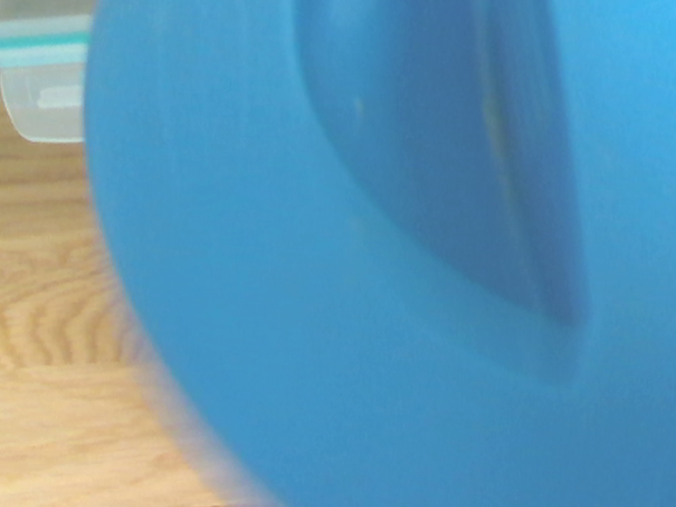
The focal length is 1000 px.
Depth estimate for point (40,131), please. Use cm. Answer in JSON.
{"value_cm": 32.8}
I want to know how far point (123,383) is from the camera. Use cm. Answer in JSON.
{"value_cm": 35.0}
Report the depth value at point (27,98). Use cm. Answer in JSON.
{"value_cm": 32.4}
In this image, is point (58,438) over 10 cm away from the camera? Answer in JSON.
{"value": true}
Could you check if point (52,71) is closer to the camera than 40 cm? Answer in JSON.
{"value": true}
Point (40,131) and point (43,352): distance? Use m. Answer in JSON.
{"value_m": 0.079}
